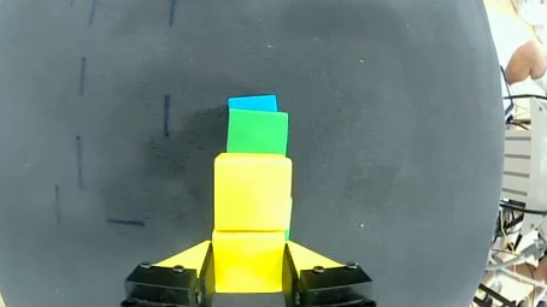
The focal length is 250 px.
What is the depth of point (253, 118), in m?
0.127
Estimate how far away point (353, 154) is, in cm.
18.9
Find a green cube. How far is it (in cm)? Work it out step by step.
Location: (257, 131)
Endpoints: (228, 130), (287, 133)
Size in the image = √((287 − 228)² + (133 − 130)²) = 59 px
Real size ≈ 3.0 cm
Distance from the camera = focal length × real size ÷ size in the image = 250 × 3.0 ÷ 59 = 12.7 cm
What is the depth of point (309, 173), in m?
0.188
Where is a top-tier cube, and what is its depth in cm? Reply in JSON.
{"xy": [248, 271], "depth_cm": 10.7}
